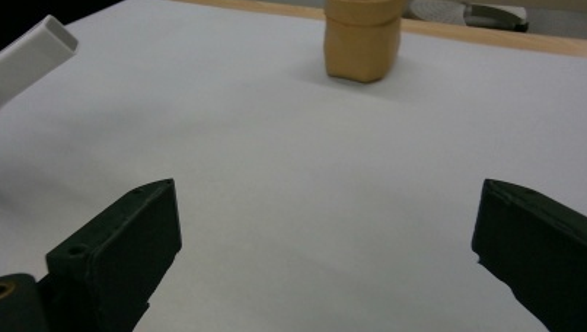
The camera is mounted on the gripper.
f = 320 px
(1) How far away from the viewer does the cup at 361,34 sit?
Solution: ~266 millimetres
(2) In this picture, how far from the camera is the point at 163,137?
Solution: ~270 millimetres
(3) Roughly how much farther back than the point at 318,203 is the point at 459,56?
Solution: ~122 millimetres
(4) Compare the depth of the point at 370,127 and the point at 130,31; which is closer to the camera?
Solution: the point at 370,127
